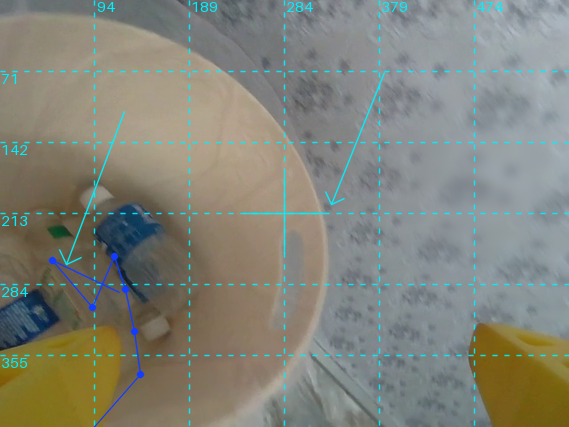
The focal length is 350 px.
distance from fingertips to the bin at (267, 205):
24.1 centimetres
